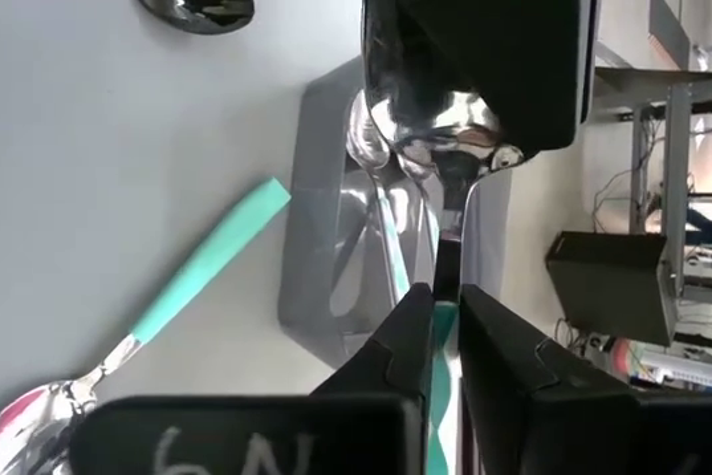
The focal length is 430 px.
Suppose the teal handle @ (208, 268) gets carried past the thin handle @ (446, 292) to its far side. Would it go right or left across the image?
Right
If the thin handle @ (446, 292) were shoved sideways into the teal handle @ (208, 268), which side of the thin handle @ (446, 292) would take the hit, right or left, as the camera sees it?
Left
